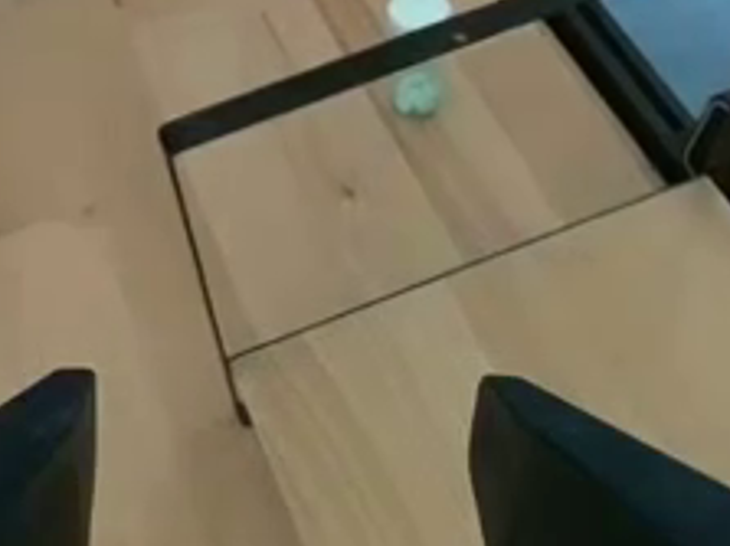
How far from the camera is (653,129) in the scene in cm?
49.4

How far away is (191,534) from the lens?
16.03 inches

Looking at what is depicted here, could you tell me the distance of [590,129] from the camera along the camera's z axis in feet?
1.638

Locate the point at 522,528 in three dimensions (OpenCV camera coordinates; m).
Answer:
(0.013, 0.022, 0.096)

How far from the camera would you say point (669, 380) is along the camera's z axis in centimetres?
38.8

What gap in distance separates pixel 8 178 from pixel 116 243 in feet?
0.230

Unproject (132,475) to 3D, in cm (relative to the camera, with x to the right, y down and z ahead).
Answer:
(-9.4, 8.1, 41.8)

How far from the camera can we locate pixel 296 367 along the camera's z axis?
15.39 inches

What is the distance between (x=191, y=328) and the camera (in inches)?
17.78

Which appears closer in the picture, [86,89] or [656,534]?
[656,534]

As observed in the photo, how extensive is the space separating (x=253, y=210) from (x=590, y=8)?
7.57 inches

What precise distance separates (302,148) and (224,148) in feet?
0.122

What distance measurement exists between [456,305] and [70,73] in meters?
0.249

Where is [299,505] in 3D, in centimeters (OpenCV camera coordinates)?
(-2.4, 7.9, 36.5)

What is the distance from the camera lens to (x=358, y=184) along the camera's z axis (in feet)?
1.598

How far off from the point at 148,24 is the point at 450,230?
0.648ft

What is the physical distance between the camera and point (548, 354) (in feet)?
1.289

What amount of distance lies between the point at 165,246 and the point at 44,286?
0.189 feet

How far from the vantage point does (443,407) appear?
383 mm
